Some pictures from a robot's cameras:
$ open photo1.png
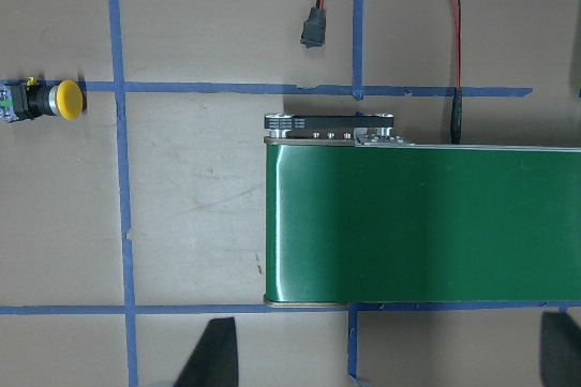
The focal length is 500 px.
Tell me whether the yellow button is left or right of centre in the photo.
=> left
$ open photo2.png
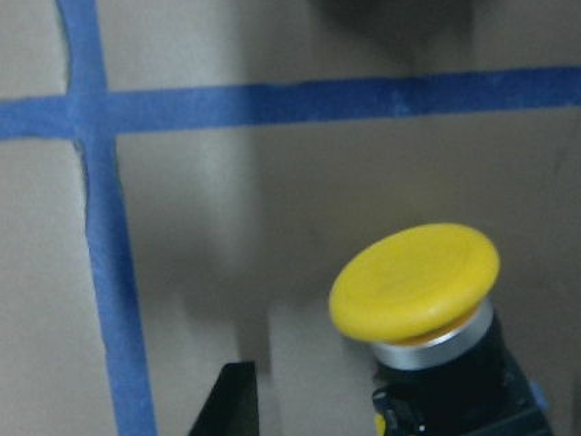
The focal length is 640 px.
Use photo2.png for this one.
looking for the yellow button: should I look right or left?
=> right
